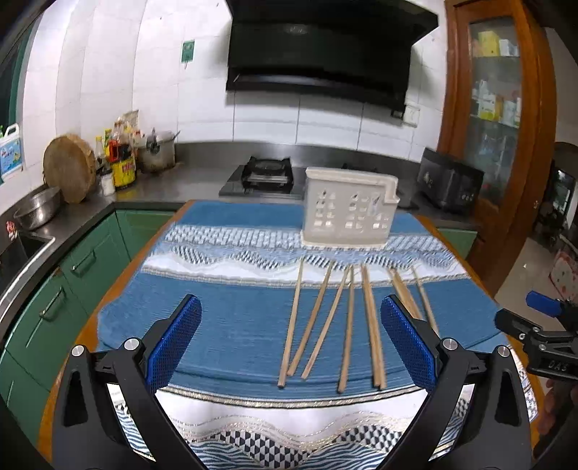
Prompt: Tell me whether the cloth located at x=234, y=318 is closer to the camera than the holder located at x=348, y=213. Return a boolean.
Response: True

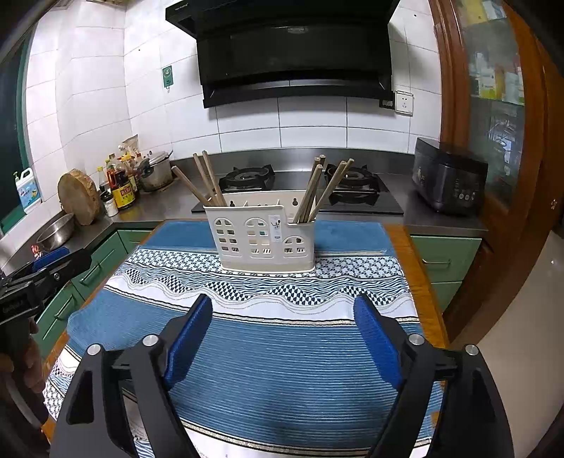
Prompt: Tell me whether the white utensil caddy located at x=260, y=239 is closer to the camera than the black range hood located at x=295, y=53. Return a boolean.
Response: True

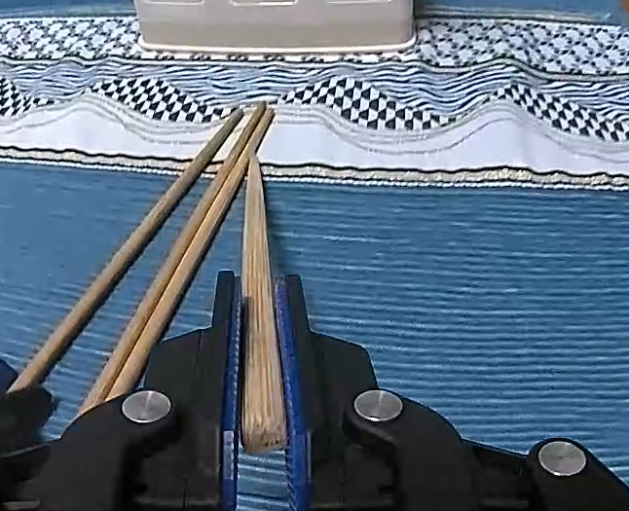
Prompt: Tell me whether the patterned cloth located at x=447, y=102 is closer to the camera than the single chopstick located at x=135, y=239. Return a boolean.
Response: False

